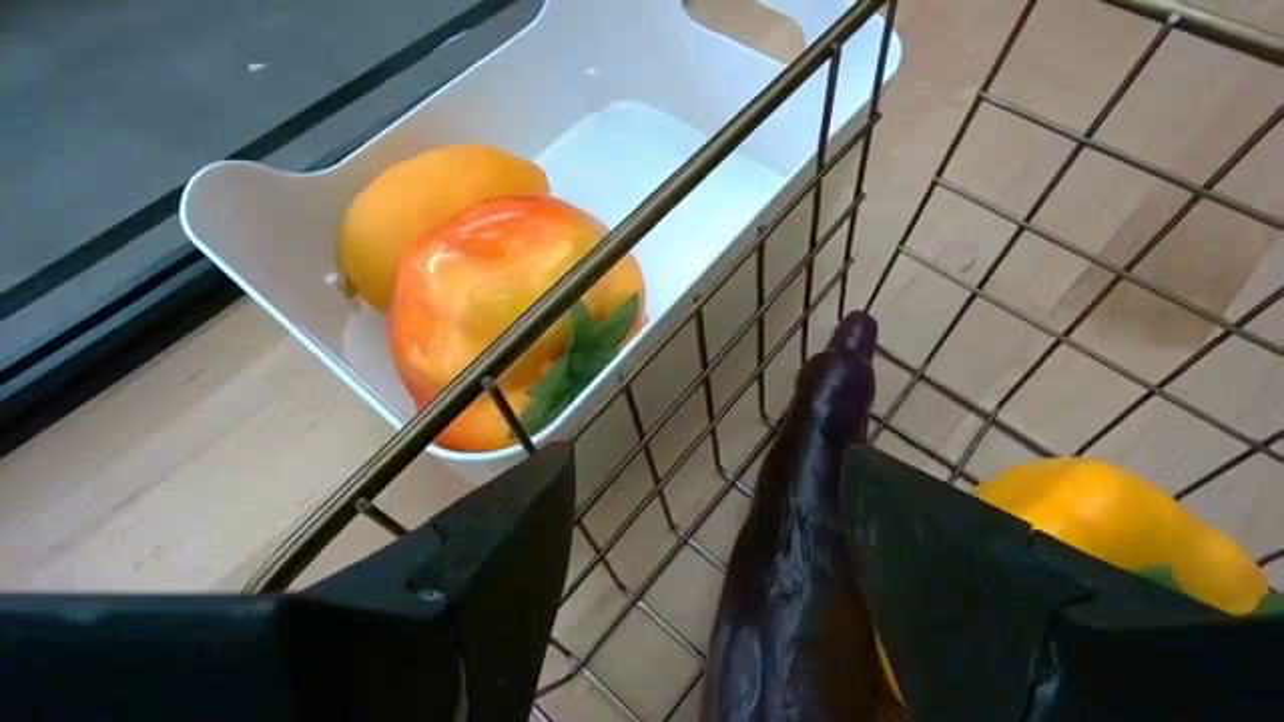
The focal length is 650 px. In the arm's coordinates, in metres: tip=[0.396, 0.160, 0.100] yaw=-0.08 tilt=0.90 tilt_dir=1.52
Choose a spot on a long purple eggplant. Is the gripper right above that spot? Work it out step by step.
Long purple eggplant: pixel (805, 542)
Going straight down, the gripper lands at: (693, 610)
Offset right in the picture ~ 0.026 m
Offset up in the picture ~ 0.004 m
Picture right, in the arm's axes = (cos(yaw), sin(yaw)) = (cos(-0.08), sin(-0.08)) = (0.997, -0.080)
Picture up, in the arm's axes = (-sin(yaw), cos(yaw)) = (0.080, 0.997)
Move = offset right * picture right + offset up * picture up = 0.026 * (0.997, -0.080) + 0.004 * (0.080, 0.997) = (0.026, 0.002) m
New position = tip + move = (0.396, 0.160) + (0.026, 0.002) = (0.422, 0.162) m
Length of the move = sqrt(0.026**2 + 0.002**2) = 0.026 m
Lined up (within 0.02 m)? 0.026 >= 0.02, so no
